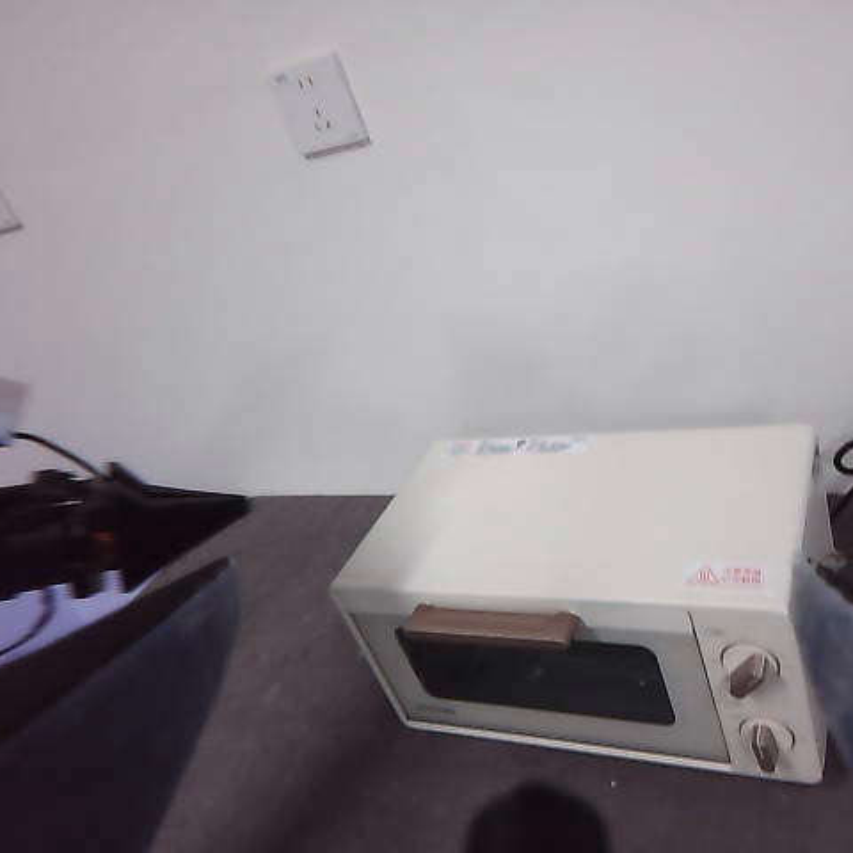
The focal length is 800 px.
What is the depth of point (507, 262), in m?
0.861
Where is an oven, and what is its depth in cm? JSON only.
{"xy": [601, 587], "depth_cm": 55.3}
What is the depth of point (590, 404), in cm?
92.9
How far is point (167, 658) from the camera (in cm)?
10.3
